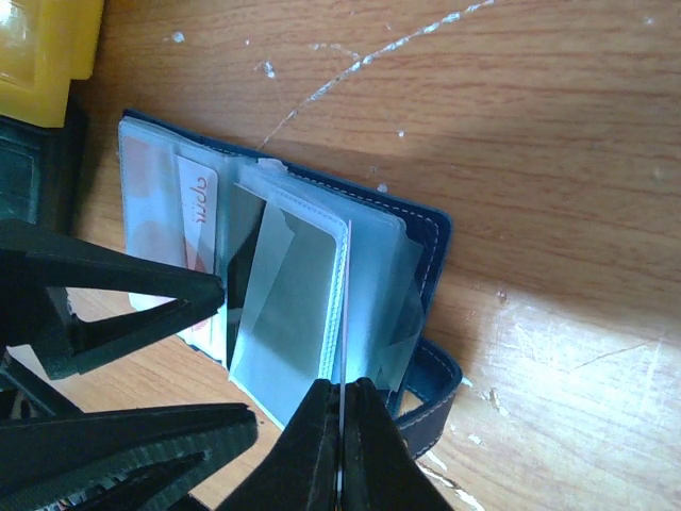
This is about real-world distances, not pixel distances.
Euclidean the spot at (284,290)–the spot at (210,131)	7.2 cm
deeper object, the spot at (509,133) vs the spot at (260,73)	The spot at (260,73)
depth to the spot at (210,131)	16.5 cm
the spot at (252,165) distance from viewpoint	14.5 cm
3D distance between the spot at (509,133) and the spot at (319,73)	6.1 cm
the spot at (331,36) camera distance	12.5 cm
